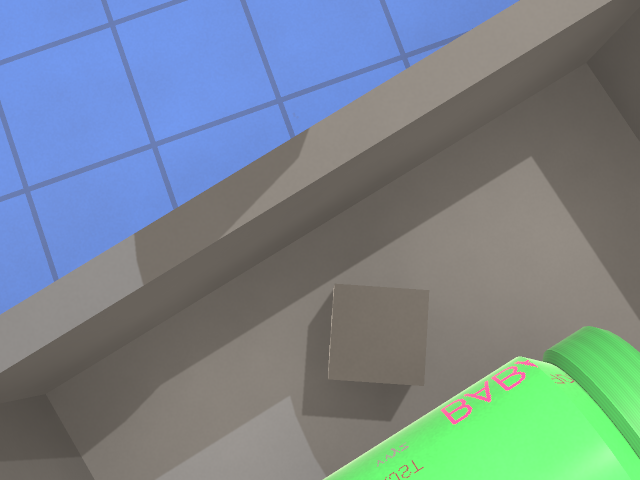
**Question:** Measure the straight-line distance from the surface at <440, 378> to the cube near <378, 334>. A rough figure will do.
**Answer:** About 33 mm

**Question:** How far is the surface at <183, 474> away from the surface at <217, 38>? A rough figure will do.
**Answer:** About 125 mm

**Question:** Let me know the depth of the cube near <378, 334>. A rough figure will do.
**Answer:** About 213 mm

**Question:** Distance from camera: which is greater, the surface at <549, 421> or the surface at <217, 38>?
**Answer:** The surface at <217, 38>

